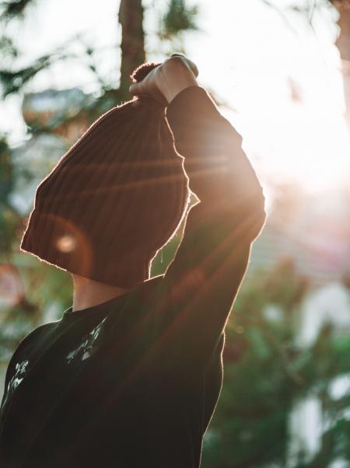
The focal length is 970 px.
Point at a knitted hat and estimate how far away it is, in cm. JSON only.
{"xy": [112, 196], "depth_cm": 135.6}
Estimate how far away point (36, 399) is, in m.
1.353
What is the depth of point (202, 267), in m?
1.243
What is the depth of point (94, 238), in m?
1.368
